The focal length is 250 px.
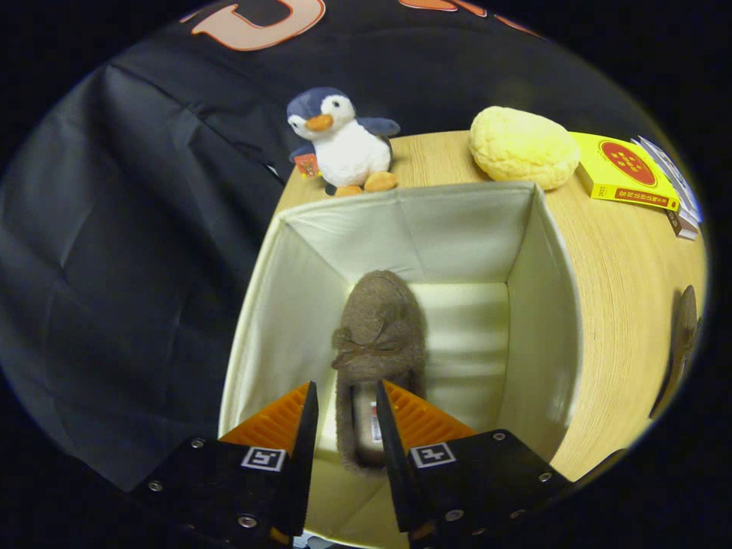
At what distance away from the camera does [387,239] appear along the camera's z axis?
20.4cm

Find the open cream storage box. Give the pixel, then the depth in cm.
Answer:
[543,281], 13.4 cm

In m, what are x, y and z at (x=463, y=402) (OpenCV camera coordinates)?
(0.103, 0.147, 0.211)

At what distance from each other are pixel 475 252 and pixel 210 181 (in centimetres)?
76.1

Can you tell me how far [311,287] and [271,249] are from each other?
6.3 centimetres

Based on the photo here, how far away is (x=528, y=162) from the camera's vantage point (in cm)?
23.7

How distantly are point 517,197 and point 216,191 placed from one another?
0.787 meters

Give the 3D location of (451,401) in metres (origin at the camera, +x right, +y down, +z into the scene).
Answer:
(0.091, 0.148, 0.217)

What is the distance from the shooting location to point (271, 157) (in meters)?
0.724

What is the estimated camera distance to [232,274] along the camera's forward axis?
774 mm

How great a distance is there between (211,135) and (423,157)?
2.108ft

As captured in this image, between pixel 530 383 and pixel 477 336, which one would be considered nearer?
pixel 530 383

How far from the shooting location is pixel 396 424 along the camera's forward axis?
0.293 feet

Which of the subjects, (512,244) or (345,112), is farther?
(345,112)

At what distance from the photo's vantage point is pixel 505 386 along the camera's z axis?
0.195 meters

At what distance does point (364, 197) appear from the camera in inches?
6.46

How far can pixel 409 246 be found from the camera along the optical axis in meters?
0.210

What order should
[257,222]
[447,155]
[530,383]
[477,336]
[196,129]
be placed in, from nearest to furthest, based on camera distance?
[530,383] < [477,336] < [447,155] < [196,129] < [257,222]
